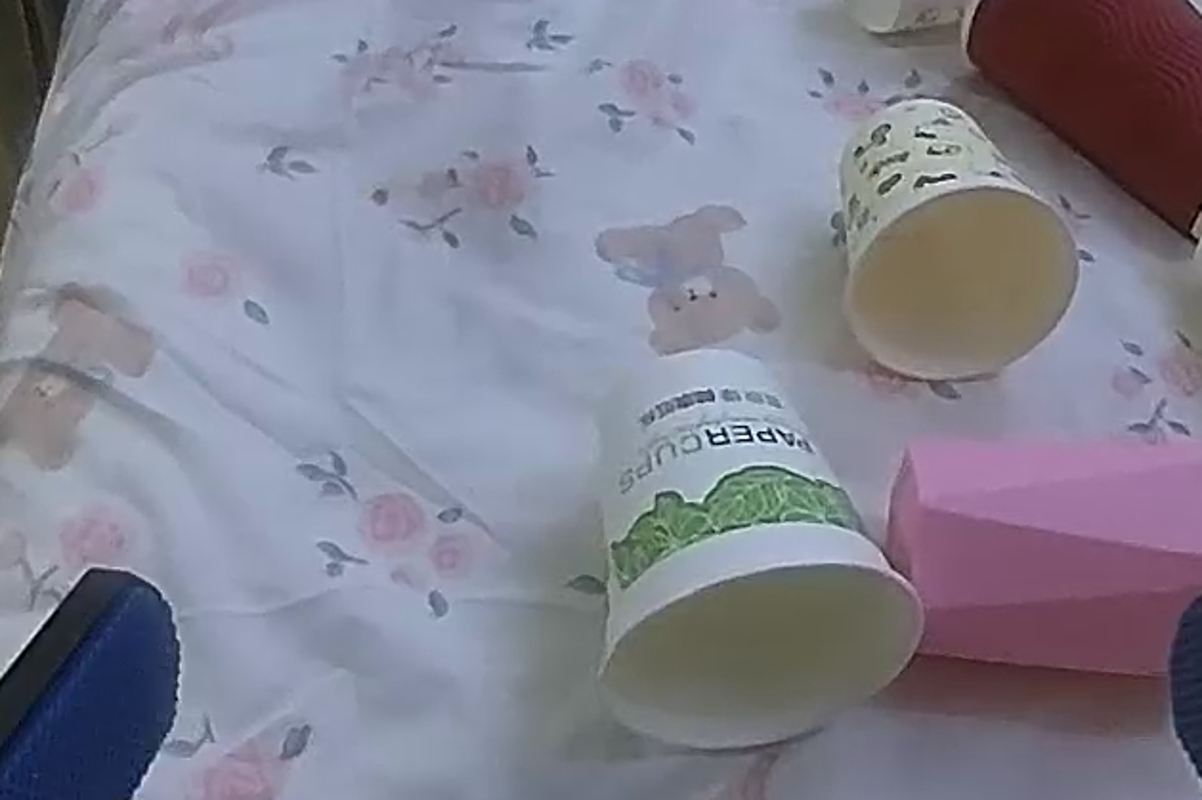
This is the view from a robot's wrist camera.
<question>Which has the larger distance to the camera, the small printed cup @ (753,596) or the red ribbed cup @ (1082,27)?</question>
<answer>The red ribbed cup, it's more distant.</answer>
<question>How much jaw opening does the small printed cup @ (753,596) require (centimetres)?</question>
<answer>Close to 5.8 cm.</answer>
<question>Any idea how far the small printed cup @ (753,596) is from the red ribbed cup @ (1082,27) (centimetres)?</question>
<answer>They're about 27.1 cm apart.</answer>
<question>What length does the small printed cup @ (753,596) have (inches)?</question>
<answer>Probably 3.7 in.</answer>
